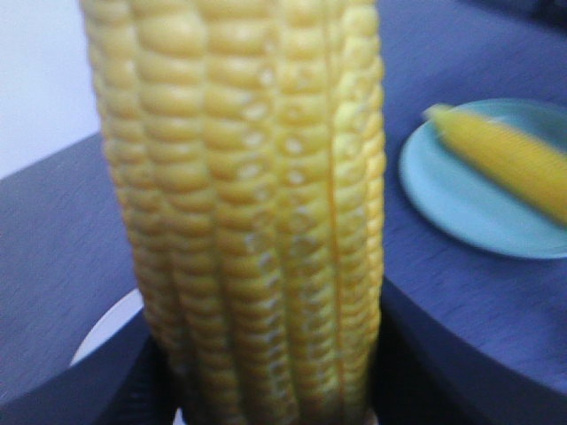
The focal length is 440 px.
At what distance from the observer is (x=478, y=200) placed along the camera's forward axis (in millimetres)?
413

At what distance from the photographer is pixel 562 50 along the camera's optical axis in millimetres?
552

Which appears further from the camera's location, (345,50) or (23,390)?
(23,390)

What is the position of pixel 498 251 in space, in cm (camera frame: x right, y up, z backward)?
(19.3, -5.1, -37.7)

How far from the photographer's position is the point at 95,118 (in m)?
0.609

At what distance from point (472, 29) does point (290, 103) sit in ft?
2.142

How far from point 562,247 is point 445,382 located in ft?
1.186

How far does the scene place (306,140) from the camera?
0.227 ft

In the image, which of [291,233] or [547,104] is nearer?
[291,233]

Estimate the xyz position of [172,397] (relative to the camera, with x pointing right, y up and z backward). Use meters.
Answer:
(-0.022, -0.045, -0.096)

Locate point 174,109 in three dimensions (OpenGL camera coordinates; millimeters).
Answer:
(-15, 13, -66)

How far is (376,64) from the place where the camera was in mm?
76

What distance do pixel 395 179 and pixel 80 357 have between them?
13.30 inches

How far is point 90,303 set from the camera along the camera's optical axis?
1.393 ft

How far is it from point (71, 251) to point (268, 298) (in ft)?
1.492

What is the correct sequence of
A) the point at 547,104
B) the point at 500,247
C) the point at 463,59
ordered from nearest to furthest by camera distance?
the point at 500,247 < the point at 547,104 < the point at 463,59

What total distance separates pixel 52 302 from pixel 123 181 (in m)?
0.420

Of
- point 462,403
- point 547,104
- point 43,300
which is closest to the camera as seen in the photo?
point 462,403

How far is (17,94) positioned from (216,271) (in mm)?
567

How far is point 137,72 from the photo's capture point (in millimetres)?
66

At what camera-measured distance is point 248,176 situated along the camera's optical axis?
69mm

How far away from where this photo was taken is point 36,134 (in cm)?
57.8
